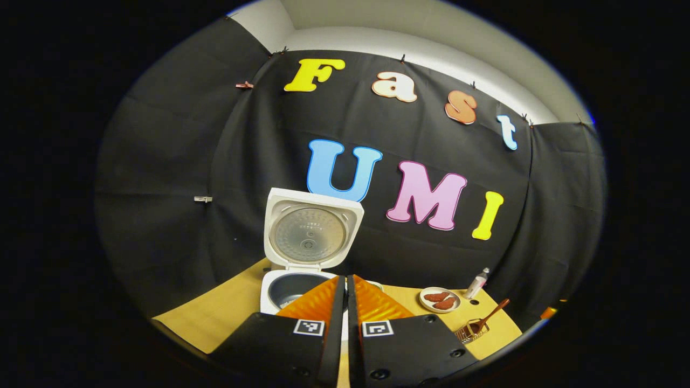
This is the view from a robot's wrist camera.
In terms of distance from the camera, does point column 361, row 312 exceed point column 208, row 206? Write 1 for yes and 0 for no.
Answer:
0
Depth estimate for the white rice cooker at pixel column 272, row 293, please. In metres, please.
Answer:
0.320 m
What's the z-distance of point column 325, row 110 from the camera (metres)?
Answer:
0.716 m
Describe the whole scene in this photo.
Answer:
A fisheye view looks past a dark gripper with orange fingers and square black-and-white markers toward a yellowish tabletop. On the table are an open white cooker, a small plate holding reddish-brown items, a small bottle and a brown-handled item. Behind it hangs a black cloth backdrop with colourful letters spelling "Fast UMI".
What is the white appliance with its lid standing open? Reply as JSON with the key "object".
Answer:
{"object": "rice cooker"}
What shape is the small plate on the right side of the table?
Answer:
The small plate is round.
